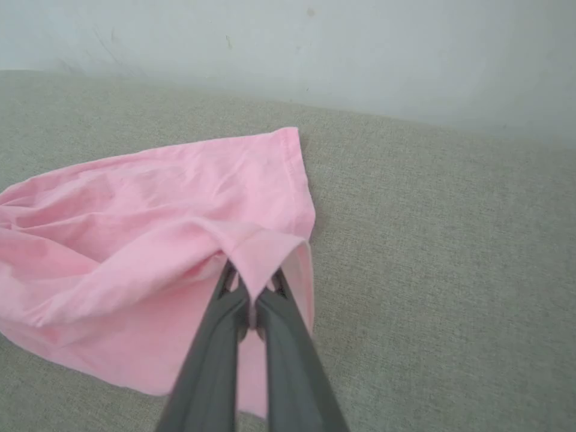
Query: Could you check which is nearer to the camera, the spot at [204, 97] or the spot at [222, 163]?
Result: the spot at [222, 163]
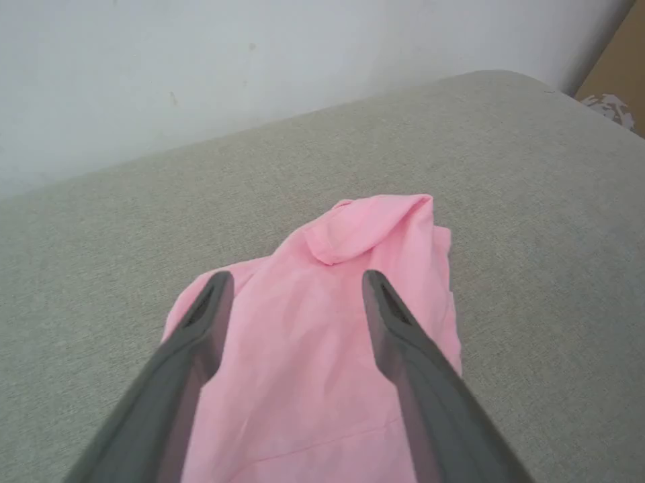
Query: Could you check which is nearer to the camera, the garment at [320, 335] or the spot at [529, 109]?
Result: the garment at [320, 335]
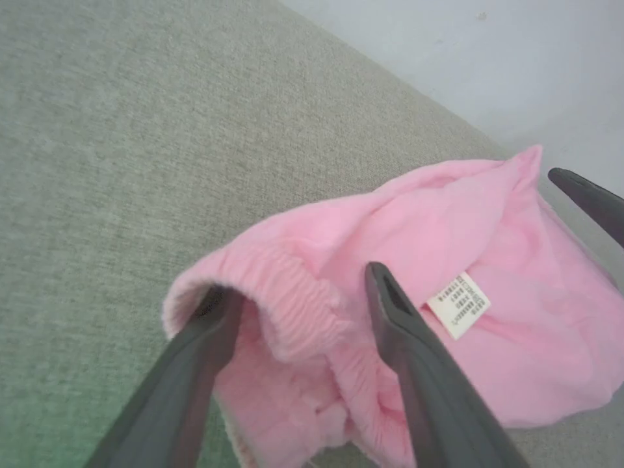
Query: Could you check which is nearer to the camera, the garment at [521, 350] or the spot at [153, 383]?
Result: the spot at [153, 383]
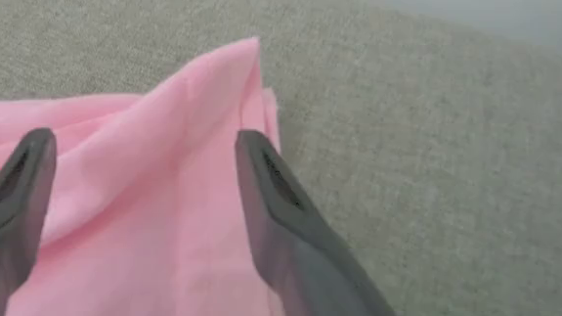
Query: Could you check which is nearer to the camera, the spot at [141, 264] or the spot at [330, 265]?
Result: the spot at [330, 265]
